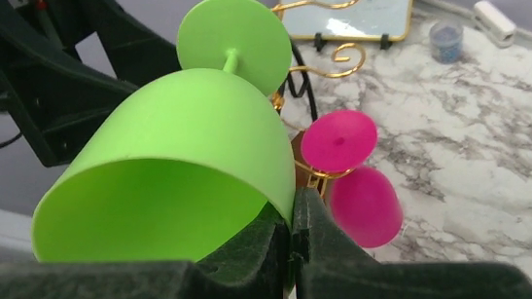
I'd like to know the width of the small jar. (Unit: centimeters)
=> 5.5cm.
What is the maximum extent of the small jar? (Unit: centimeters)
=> 7.8cm.
